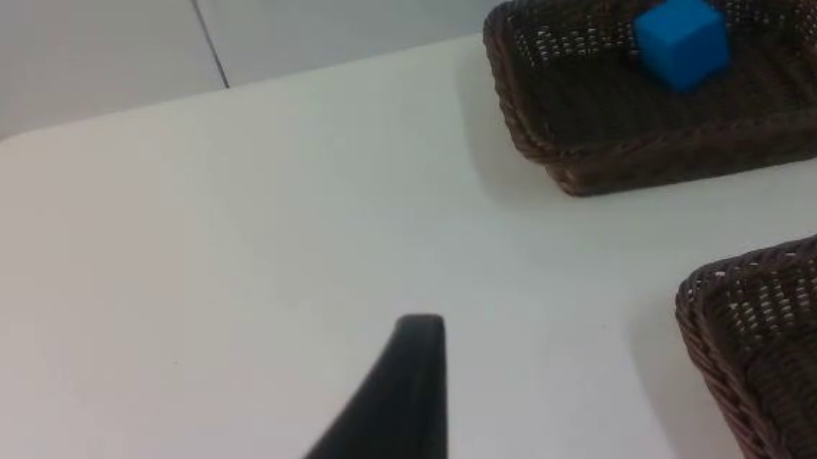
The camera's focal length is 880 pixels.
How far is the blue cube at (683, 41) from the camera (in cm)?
67.9
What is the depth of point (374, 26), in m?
0.78
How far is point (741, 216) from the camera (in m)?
0.63
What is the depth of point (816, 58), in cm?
71.1
